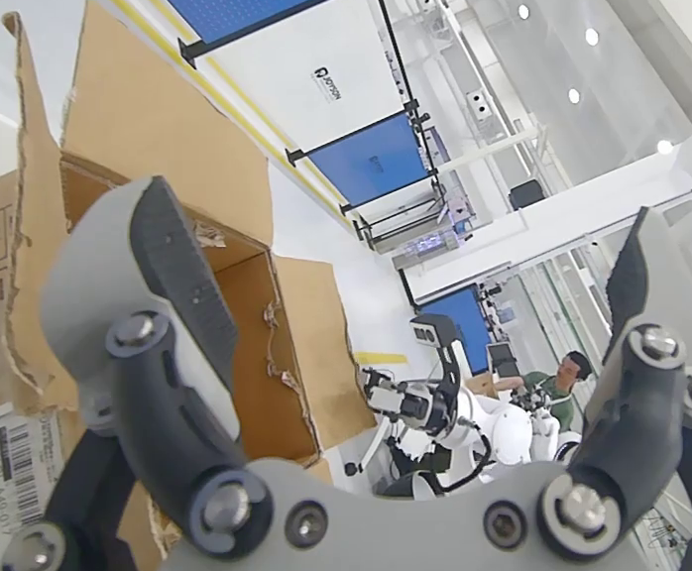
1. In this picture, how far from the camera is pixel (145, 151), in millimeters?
374 mm, roughly.
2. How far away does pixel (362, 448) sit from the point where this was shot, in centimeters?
About 307.5 cm from the camera.
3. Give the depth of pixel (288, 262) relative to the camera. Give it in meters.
0.610 m.
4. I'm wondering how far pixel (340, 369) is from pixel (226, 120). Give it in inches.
13.3 in or so.
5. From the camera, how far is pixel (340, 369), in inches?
Depth: 25.3 in.
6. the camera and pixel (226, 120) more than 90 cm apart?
no
